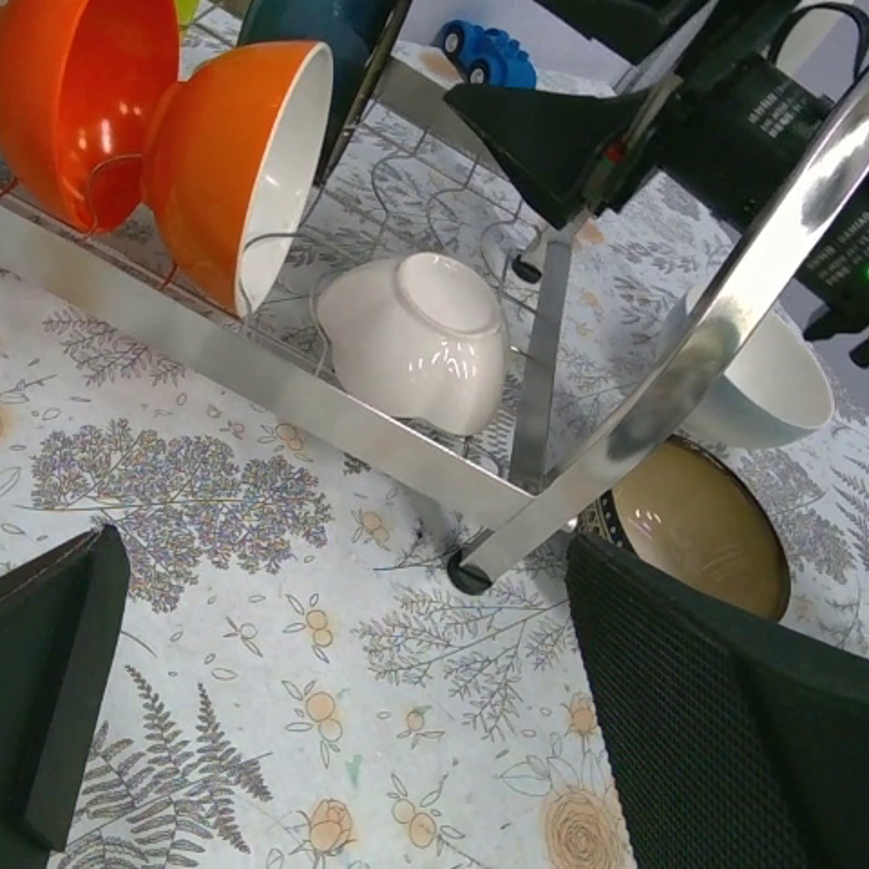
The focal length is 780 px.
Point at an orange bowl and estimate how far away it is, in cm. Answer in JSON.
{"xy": [238, 127], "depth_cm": 28.1}
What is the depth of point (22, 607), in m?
0.104
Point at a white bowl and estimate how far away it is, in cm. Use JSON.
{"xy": [408, 312], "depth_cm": 33.2}
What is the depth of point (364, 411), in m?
0.311
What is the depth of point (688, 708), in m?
0.094
